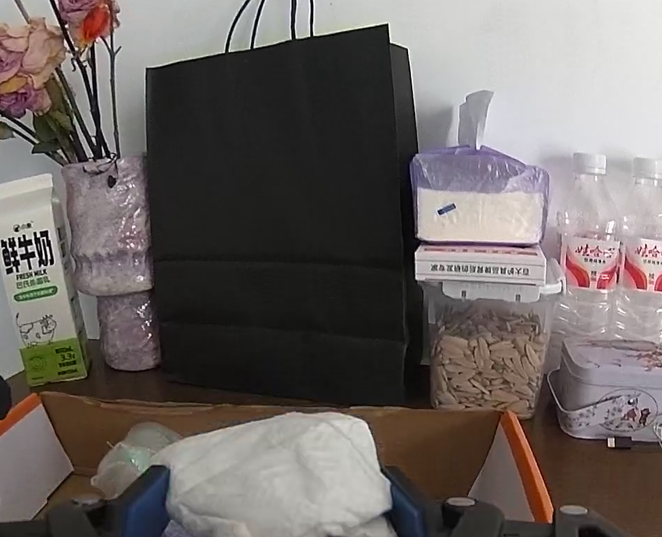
Depth reading at the crumpled white tissue wad @ column 274, row 493? Answer in cm.
Answer:
~10.9 cm
If I'm looking through this camera, how far away is the point at column 21, row 124? Answer in cm.
Answer:
~50.8 cm
What is the distance between the camera and the point at column 198, row 122? Answer in cm.
Answer:
~46.2 cm
Order the point at column 309, row 26 and the point at column 201, row 507 by distance to the camera: which is closest?
Answer:
The point at column 201, row 507
please estimate depth for the point at column 322, row 180
Answer in cm.
Answer:
~42.9 cm
